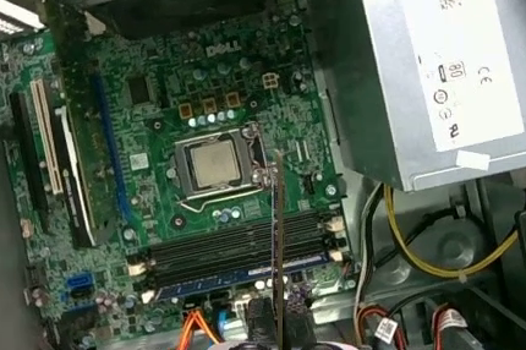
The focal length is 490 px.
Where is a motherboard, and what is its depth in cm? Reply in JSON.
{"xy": [146, 146], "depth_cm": 36.9}
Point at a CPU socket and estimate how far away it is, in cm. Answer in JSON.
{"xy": [217, 162], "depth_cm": 36.3}
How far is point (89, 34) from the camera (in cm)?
36.8
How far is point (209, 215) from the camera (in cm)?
36.9
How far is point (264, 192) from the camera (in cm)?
37.0
